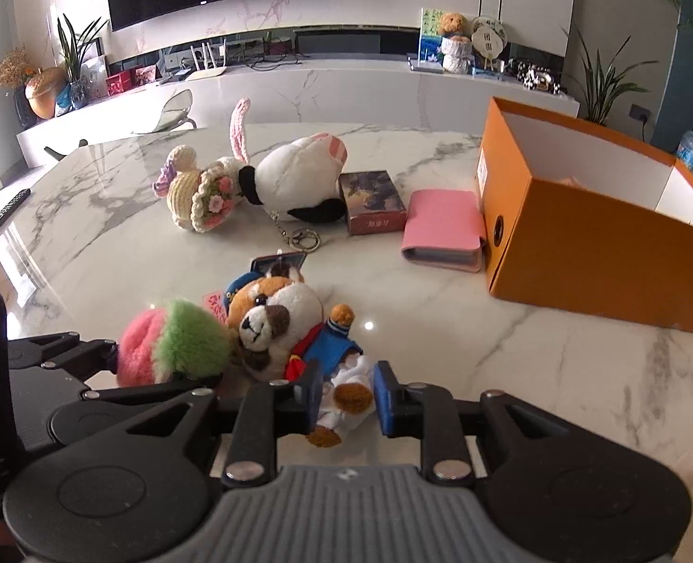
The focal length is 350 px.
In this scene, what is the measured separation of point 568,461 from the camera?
0.171 feet

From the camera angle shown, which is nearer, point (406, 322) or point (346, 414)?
point (346, 414)

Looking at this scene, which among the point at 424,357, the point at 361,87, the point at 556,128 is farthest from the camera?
the point at 361,87

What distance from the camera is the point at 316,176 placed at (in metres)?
0.323

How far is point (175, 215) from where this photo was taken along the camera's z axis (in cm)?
32.2

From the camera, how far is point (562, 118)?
33.1 centimetres

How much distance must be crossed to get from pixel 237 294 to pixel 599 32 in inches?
82.72

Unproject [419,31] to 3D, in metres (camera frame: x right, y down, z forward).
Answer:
(0.349, -1.218, 1.377)

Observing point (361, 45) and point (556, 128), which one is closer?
point (556, 128)

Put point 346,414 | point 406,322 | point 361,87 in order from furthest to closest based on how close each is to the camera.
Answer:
point 361,87 > point 406,322 > point 346,414

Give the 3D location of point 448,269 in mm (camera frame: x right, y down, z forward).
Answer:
(92, -11, 310)

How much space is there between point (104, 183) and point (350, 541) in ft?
2.018

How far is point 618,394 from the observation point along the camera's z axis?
21.0cm

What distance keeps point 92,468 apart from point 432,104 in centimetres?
162.9

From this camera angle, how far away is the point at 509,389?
22.4 cm

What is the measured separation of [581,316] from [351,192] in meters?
0.256

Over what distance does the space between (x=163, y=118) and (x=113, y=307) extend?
4.336 ft

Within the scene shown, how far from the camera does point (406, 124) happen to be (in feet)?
4.828

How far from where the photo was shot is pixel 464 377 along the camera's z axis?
23.4 cm

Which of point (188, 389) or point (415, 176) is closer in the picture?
point (188, 389)

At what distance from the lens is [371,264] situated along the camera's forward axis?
31.5 cm

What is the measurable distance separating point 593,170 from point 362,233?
323mm

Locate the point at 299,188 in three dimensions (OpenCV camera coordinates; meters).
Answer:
(-0.044, -0.087, 0.321)
